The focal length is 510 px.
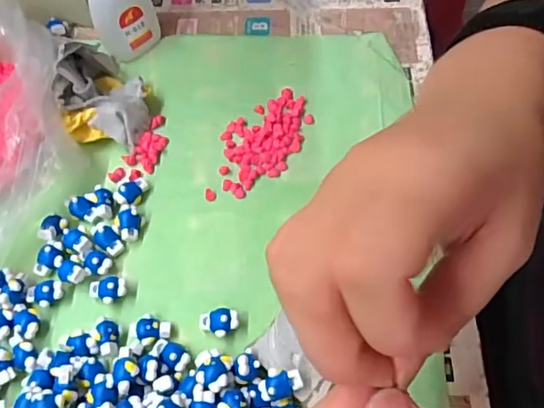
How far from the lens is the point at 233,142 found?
0.347 m

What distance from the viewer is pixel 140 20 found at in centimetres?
36.9

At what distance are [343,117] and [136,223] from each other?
0.506 ft

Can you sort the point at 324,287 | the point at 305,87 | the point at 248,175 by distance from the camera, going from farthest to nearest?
the point at 305,87 → the point at 248,175 → the point at 324,287

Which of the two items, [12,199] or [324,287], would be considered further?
[12,199]

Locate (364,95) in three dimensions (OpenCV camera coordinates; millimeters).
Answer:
(64, -75, 358)

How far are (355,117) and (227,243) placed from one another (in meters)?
0.124

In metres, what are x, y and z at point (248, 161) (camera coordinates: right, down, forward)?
(-0.015, -0.028, 0.335)

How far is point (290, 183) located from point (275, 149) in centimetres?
2.6

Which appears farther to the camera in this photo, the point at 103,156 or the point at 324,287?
the point at 103,156

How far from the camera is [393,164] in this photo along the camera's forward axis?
5.83 inches

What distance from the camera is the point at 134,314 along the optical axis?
294 millimetres

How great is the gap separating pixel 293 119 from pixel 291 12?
0.108 m

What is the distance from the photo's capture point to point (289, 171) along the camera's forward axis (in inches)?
13.23

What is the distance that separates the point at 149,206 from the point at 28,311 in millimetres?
92

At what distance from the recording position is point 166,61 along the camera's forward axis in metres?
0.382

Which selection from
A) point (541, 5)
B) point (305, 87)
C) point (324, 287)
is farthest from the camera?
point (305, 87)

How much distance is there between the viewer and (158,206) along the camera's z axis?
327 millimetres

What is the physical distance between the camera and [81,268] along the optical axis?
0.968ft

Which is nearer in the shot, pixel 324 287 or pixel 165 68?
pixel 324 287

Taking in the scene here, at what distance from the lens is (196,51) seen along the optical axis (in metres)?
0.388

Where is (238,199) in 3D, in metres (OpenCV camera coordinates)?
(-0.021, -0.003, 0.326)

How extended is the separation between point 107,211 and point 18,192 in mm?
51
